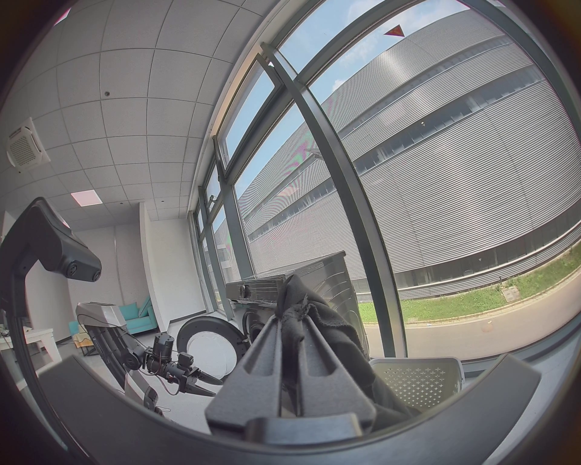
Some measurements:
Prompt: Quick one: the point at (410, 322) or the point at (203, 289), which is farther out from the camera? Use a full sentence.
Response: Comparing the point at (203, 289) with the point at (410, 322), the object at greater depth is the point at (203, 289).

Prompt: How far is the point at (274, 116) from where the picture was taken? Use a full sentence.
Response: Seen from the camera, the point at (274, 116) lies at a depth of 46 inches.

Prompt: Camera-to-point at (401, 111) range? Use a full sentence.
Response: Looking through the camera, the point at (401, 111) is about 22 inches away.

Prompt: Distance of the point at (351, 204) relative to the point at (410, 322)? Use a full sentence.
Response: Between the point at (410, 322) and the point at (351, 204), the distance is 27 inches.

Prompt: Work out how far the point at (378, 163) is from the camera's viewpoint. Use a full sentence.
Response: Relative to the camera, the point at (378, 163) sits at a depth of 28 inches.

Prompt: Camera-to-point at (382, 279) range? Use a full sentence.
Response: From the lens, the point at (382, 279) is about 25 inches away.

